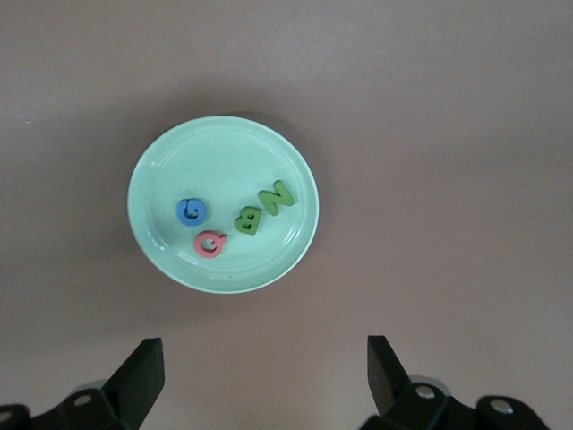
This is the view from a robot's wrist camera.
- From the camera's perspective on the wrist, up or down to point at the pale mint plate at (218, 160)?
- up
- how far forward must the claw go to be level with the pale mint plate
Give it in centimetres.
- 21.6 centimeters
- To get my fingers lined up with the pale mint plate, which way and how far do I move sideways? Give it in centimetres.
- left 6.2 centimeters
